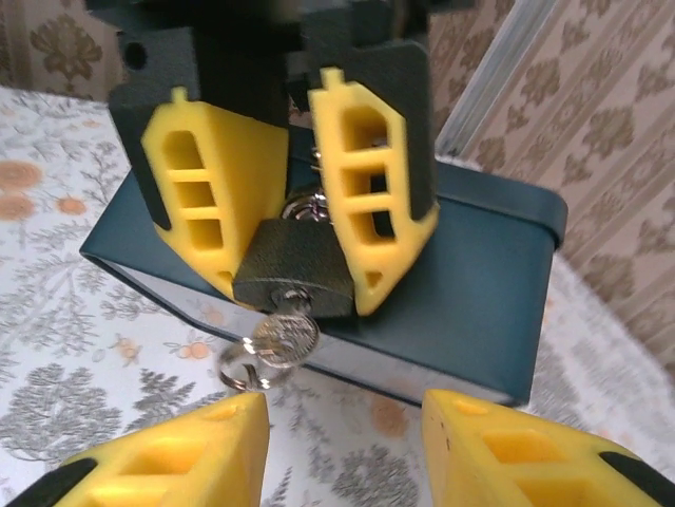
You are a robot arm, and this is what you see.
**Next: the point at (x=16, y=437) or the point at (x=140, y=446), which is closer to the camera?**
point at (x=140, y=446)

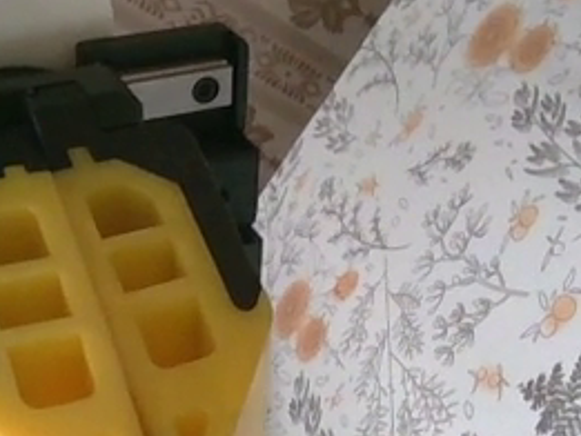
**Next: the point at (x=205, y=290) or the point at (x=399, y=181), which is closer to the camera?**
point at (x=205, y=290)

